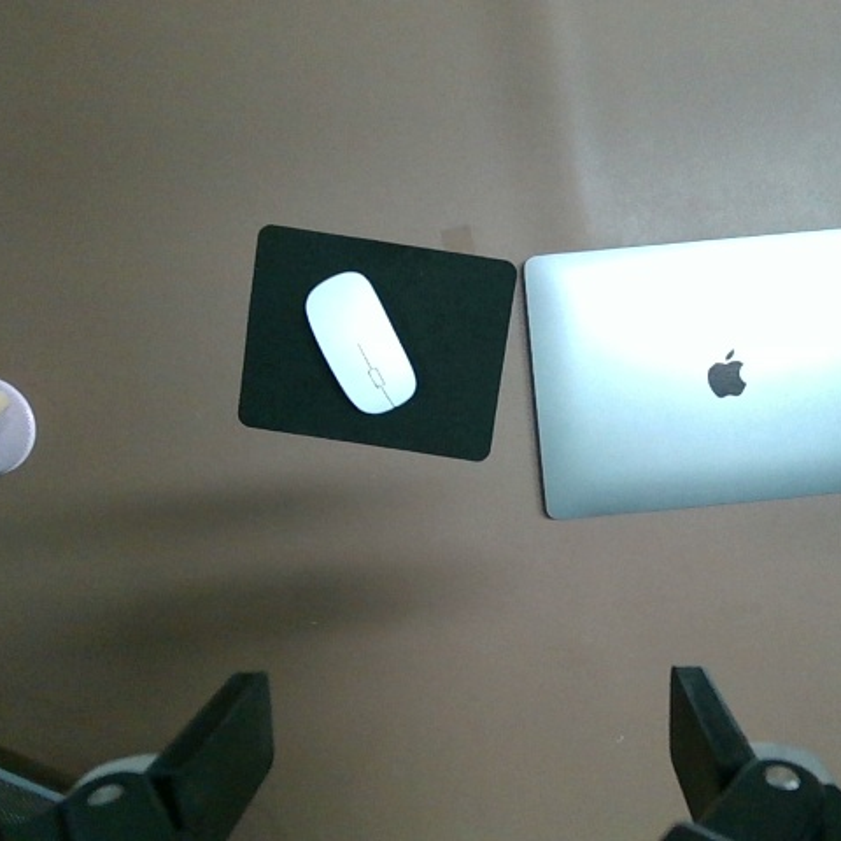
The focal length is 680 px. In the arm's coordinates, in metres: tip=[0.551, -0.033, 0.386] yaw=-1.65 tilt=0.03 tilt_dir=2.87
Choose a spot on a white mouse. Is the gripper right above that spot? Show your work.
White mouse: at (346, 314)
Spot straight below the gripper: (508, 446)
Offset right in the picture ≈ -0.121 m
Offset up in the picture ≈ 0.108 m
Picture right, in the arm's axes = (cos(yaw), sin(yaw)) = (cos(-1.65), sin(-1.65)) = (-0.079, -0.997)
Picture up, in the arm's axes = (-sin(yaw), cos(yaw)) = (0.997, -0.079)
Move = offset right × picture right + offset up × picture up = -0.121 × (-0.079, -0.997) + 0.108 × (0.997, -0.079) = (0.117, 0.112) m
New position = tip + move = (0.551, -0.033) + (0.117, 0.112) = (0.668, 0.079) m
Distance to move = √(0.117² + 0.112²) = 0.162 m
Lined up (within 0.02 m)? 0.162 ≥ 0.02, so no
